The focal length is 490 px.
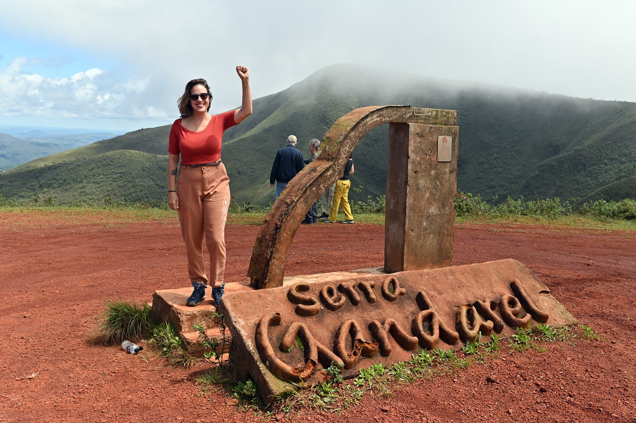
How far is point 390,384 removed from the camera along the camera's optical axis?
3270mm

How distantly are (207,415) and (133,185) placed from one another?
36050 mm

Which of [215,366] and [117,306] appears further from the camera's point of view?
[117,306]

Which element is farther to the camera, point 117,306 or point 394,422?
point 117,306

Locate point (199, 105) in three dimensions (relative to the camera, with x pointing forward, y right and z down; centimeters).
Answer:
(370, -89, -80)

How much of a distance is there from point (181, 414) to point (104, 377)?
855 mm

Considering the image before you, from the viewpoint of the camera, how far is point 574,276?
620cm

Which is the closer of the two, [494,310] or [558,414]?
[558,414]

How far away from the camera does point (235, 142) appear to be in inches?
1731

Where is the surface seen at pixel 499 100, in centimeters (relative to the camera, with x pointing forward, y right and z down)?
(5069, 1864, -1146)

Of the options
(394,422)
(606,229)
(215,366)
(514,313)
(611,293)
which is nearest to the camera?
(394,422)

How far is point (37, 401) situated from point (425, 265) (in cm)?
357

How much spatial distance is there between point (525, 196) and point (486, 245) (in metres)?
25.8

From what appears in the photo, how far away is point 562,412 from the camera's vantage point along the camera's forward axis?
3051 mm

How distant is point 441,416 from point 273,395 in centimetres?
101

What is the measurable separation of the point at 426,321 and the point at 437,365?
0.44 metres

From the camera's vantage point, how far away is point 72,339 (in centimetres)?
417

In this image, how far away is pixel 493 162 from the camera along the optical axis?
39.2 metres

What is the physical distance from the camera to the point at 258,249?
4191 mm

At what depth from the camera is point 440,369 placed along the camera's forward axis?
3518 millimetres

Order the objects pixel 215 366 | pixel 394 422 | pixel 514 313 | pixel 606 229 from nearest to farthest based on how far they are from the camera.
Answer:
pixel 394 422, pixel 215 366, pixel 514 313, pixel 606 229

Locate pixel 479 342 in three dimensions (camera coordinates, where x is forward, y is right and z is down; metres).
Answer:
(3.91, 1.28, 1.04)

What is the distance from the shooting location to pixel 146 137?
6388 centimetres
